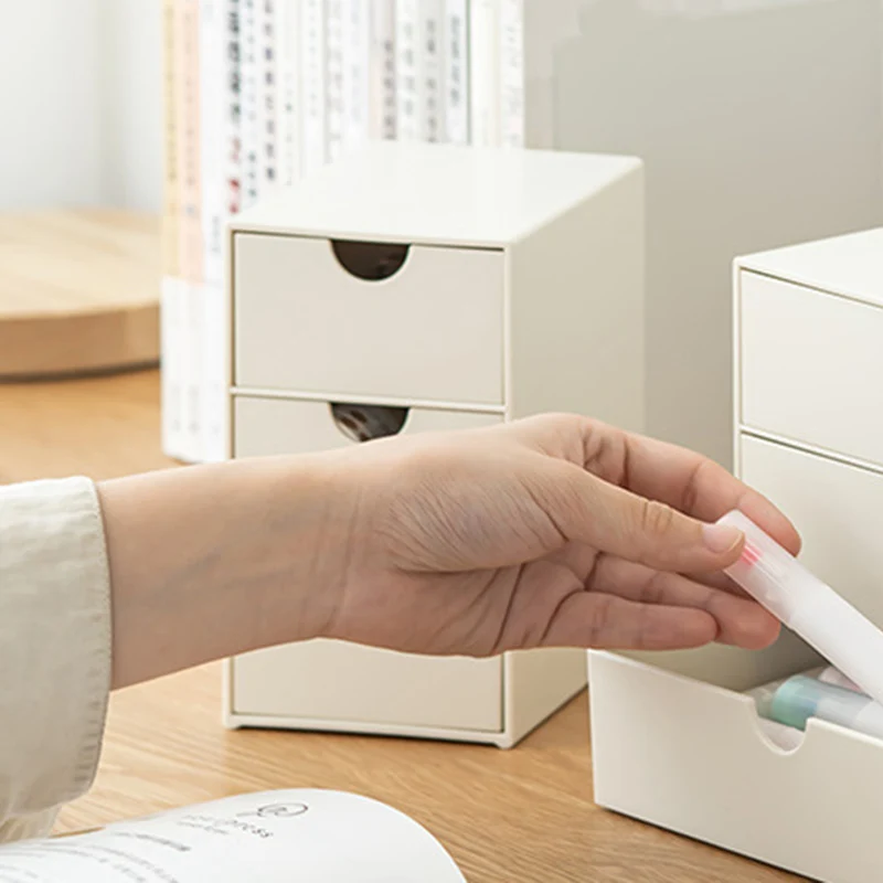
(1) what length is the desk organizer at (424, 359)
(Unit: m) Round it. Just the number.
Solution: 0.19
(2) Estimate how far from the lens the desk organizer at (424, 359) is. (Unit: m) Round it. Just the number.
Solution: 0.91
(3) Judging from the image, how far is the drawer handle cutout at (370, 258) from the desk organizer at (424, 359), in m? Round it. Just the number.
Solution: 0.06
